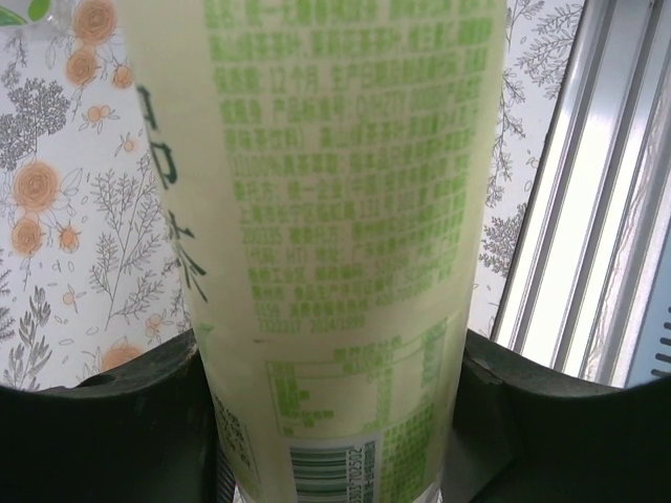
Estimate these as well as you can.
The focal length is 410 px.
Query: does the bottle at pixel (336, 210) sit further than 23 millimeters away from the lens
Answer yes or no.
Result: Yes
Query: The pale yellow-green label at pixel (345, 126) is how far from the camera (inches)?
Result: About 1.9 inches.
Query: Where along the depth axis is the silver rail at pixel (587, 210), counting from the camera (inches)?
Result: Depth: 11.2 inches.
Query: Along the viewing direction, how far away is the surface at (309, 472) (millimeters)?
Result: Depth: 75 millimeters.
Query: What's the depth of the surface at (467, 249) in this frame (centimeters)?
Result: The camera is 6.6 centimeters from the surface at (467, 249).
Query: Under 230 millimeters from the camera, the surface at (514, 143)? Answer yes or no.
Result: No
